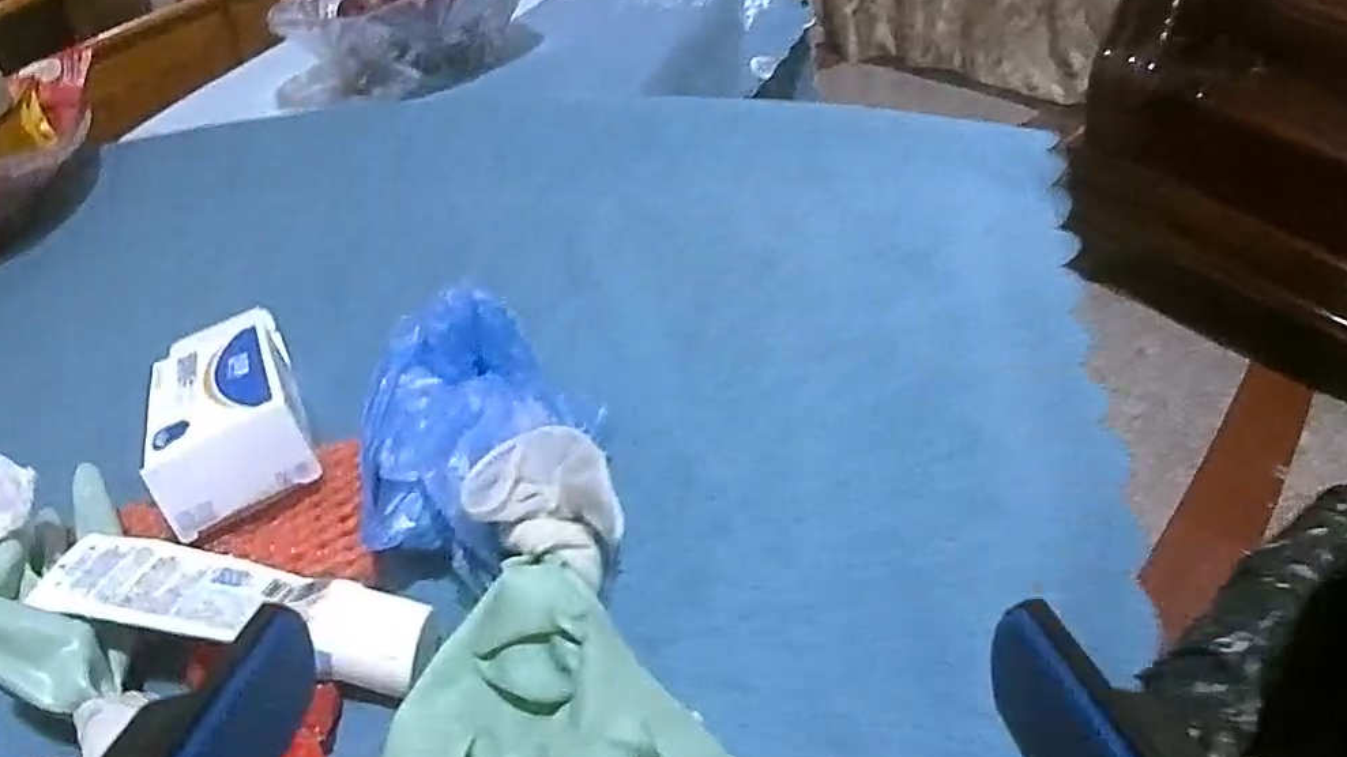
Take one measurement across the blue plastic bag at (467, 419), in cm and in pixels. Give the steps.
Actual size: about 8.1 cm
Edges: (368, 545), (528, 343)
Size in pixels = sqrt((528 - 368)^2 + (545 - 343)^2) = 258 px
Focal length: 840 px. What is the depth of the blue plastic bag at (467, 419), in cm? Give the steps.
Distance = focal length * actual size / size in pixels = 840 * 8.1 / 258 = 26.4 cm
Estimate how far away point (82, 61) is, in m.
0.591
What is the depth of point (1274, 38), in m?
1.124
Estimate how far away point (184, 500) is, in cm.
23.8
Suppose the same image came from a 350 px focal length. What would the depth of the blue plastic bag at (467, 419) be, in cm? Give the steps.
Distance = focal length * actual size / size in pixels = 350 * 8.1 / 258 = 11.0 cm
